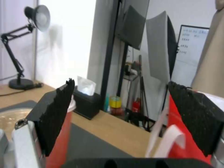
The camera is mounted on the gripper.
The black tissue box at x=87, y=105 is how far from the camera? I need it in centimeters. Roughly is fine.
67 centimeters
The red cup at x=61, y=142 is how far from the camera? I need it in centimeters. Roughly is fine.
34 centimeters
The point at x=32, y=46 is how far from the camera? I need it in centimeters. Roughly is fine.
96 centimeters
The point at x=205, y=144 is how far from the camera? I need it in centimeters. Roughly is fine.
8 centimeters
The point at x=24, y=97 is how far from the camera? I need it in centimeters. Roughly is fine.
72 centimeters
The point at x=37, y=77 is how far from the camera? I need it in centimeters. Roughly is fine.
103 centimeters
